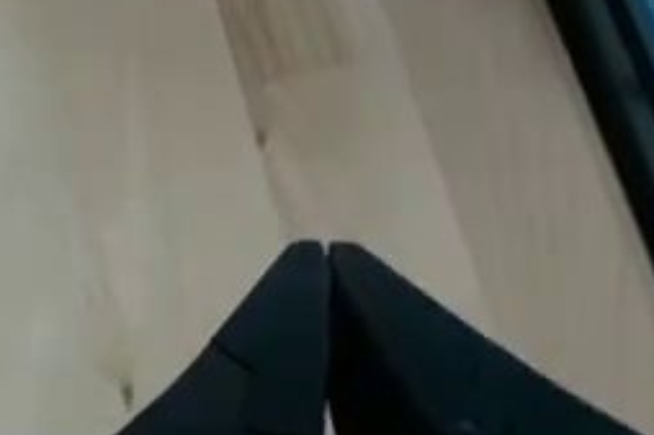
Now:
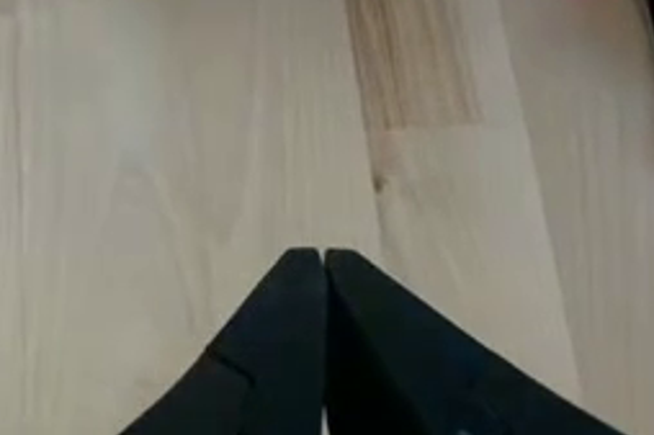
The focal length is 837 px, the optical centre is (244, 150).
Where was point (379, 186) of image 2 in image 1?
[263, 141]
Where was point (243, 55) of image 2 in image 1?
[112, 34]
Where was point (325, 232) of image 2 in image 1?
[215, 195]
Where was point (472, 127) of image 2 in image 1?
[349, 69]
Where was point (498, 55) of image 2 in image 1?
out of view
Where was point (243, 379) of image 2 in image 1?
on the gripper
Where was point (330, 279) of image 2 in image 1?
on the gripper
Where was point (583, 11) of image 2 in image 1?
out of view
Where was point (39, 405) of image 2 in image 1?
out of view
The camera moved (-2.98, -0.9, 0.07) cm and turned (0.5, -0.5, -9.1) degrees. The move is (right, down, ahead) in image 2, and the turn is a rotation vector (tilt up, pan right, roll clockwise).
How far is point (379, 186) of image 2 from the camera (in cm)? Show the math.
In image 1: (263, 141)
Lens distortion: small
Corrected for the turn = (263, 141) rotated by (-0.5, 0.5, 9.1) degrees = (271, 152)
Parallax in x = 271 − 379 = -108 px
Pixels from centre = 271 − 244 = 27 px
Depth = (focal length × move right − pixels from centre × move ahead) / parallax = (837 × (-2.98) − 27 × 0.07) / (-108) = (-2494.26 − 1.89) / (-108) = -2496.15 / (-108) = 23.1 cm
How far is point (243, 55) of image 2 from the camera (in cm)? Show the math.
In image 1: (112, 34)
Lens distortion: small
Corrected for the turn = (112, 34) rotated by (-0.5, 0.5, 9.1) degrees = (139, 23)
Parallax in x = 139 − 243 = -104 px
Pixels from centre = 139 − 244 = -105 px
Depth = (focal length × move right − pixels from centre × move ahead) / parallax = (837 × (-2.98) − (-105) × 0.07) / (-104) = (-2494.26 − (-7.35)) / (-104) = -2486.91 / (-104) = 23.9 cm
